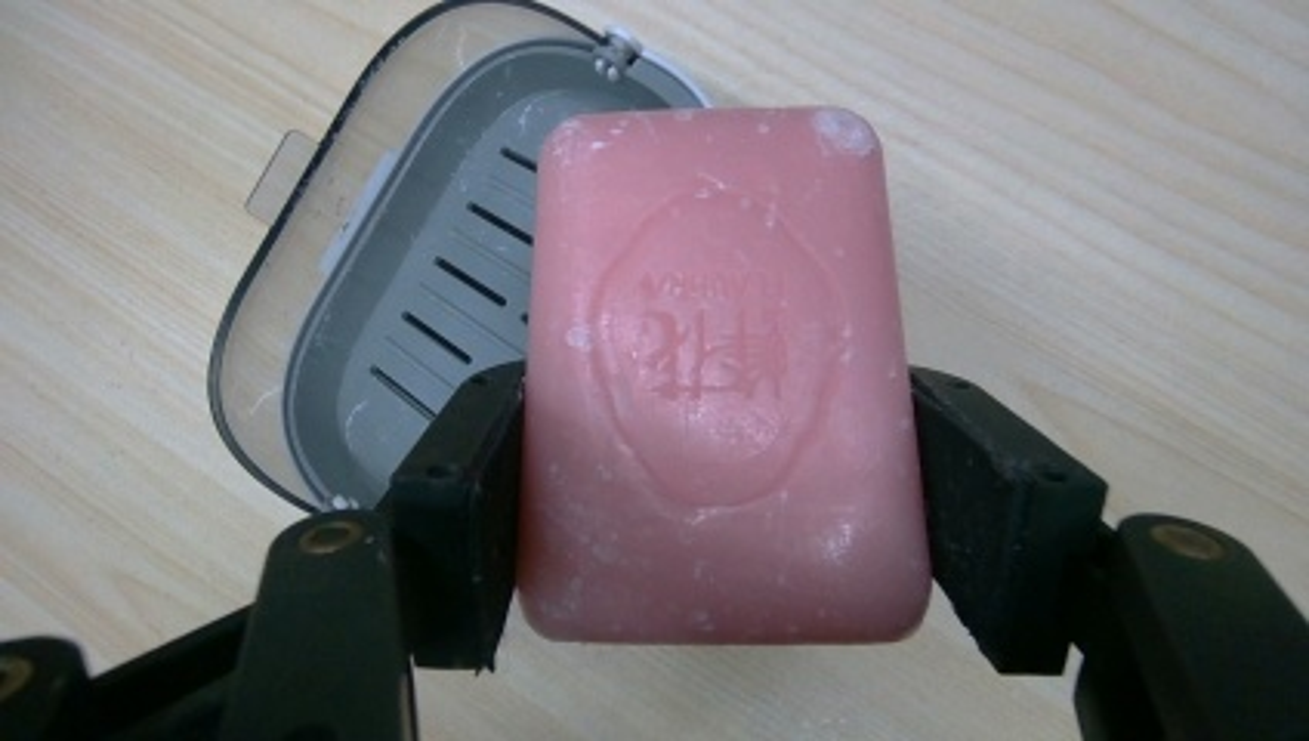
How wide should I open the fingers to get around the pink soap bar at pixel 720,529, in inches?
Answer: approximately 1.9 inches
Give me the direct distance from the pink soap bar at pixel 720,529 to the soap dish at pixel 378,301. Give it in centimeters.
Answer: approximately 12.7 centimeters
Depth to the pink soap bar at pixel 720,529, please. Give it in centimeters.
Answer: approximately 7.9 centimeters
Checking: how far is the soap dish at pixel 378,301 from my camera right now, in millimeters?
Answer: approximately 172 millimeters
